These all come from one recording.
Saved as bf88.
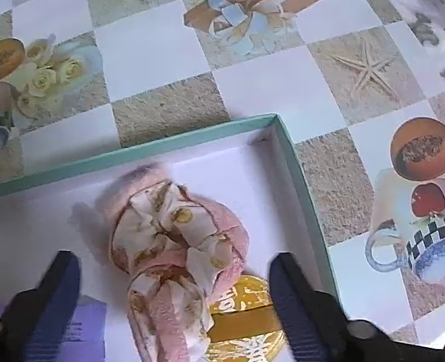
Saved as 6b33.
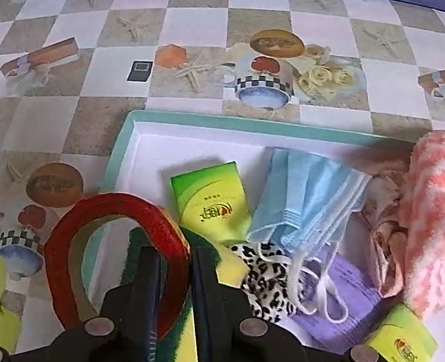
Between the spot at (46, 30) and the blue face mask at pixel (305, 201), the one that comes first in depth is the blue face mask at pixel (305, 201).
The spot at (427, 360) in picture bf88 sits 2.8 inches from the camera.
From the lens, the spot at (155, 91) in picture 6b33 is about 12.3 inches away.
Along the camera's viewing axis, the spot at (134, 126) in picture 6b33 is 10.8 inches out.
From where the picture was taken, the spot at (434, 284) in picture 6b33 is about 7.9 inches away.
